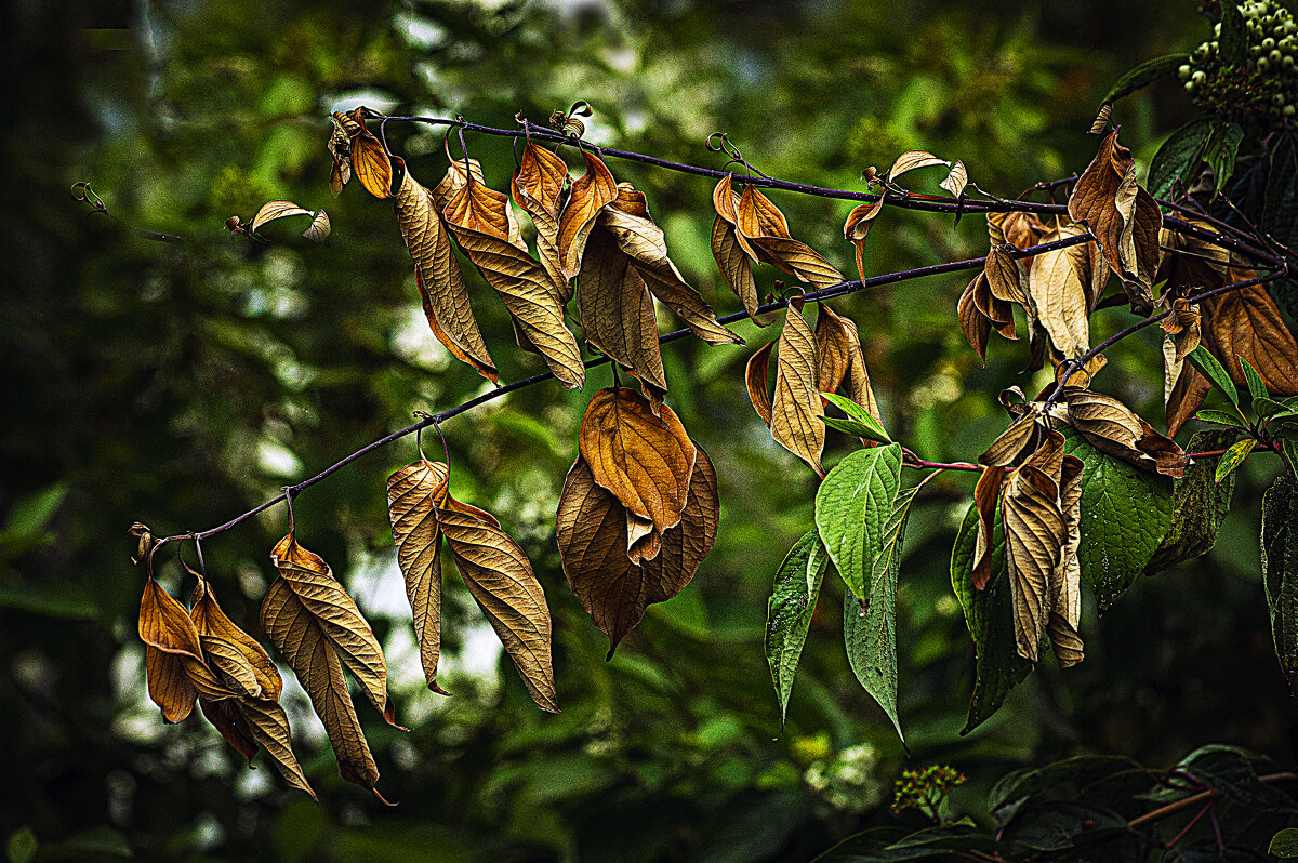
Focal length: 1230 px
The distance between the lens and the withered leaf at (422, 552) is 42 centimeters.
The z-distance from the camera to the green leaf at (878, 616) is 43 centimeters.
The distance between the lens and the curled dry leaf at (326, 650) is 42 centimeters.
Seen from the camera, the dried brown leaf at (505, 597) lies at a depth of 42 centimeters.
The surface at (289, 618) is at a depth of 42 centimeters.
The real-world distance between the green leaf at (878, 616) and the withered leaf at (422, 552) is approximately 16 centimeters.
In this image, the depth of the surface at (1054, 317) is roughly 45 centimeters.
